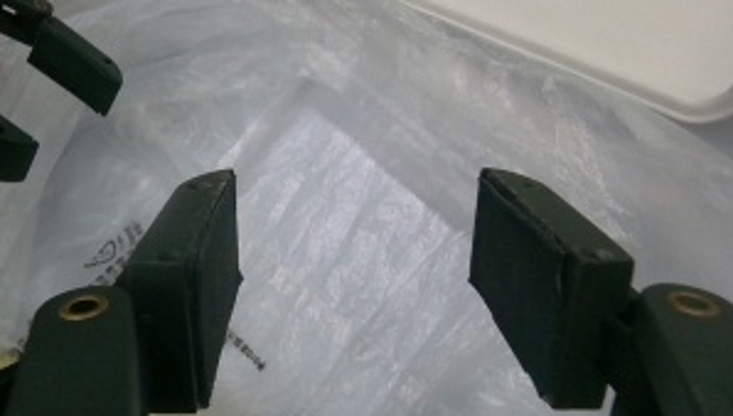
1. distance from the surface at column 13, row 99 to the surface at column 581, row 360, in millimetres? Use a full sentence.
Measured in 3D, the distance from the surface at column 13, row 99 to the surface at column 581, row 360 is 282 millimetres.
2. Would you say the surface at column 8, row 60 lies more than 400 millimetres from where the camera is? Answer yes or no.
no
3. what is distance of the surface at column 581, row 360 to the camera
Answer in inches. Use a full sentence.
The surface at column 581, row 360 has a depth from the camera of 3.1 inches.
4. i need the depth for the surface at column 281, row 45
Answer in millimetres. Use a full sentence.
The surface at column 281, row 45 has a depth from the camera of 258 millimetres.
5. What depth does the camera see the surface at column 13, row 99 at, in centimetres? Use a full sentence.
The surface at column 13, row 99 has a depth from the camera of 25.3 centimetres.
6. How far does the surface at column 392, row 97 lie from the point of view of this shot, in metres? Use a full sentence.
The camera is separated from the surface at column 392, row 97 by 0.224 metres.
